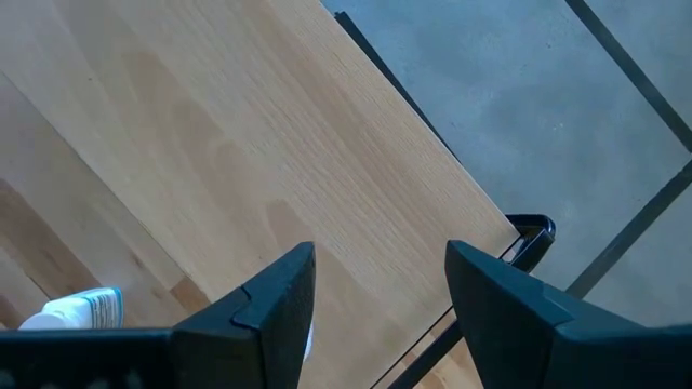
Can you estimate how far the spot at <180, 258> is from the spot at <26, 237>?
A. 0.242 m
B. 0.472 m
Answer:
A
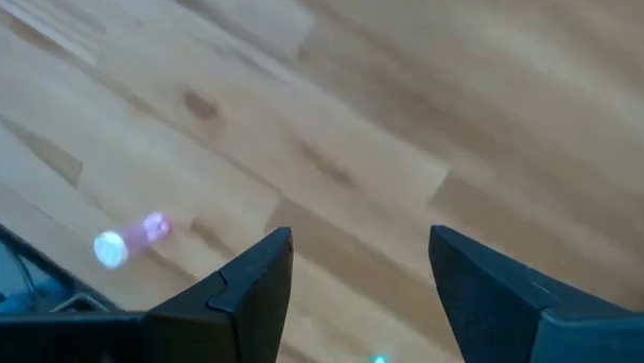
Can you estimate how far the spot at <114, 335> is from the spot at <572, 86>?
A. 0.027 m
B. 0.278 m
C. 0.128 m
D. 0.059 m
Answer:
B
